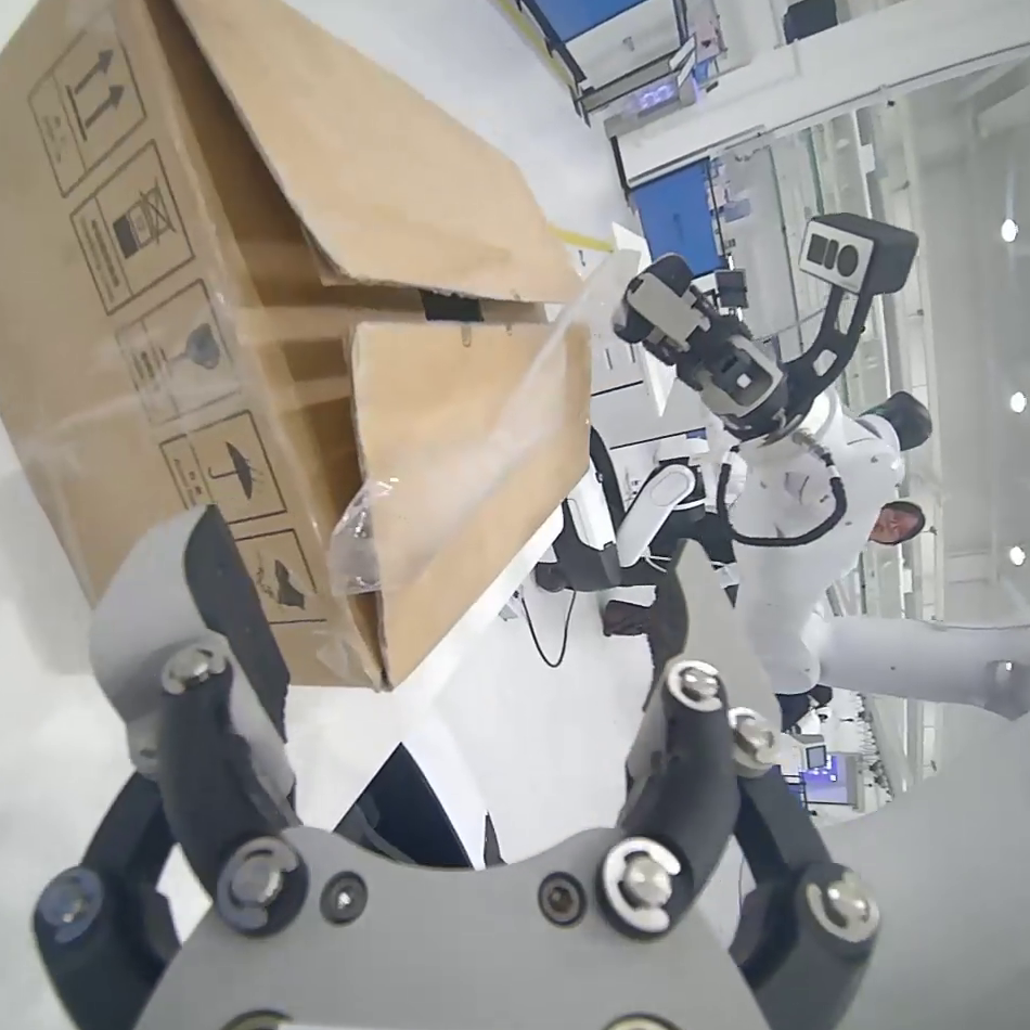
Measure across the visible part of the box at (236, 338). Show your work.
True span: about 26.8 cm
Edges: (72, 564), (416, 91)
Span in pixels = sqrt((416 - 72)^2 + (564 - 91)^2) = 585 px
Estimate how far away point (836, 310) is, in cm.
33.6
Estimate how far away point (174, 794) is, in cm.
6.4
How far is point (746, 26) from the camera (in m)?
4.381
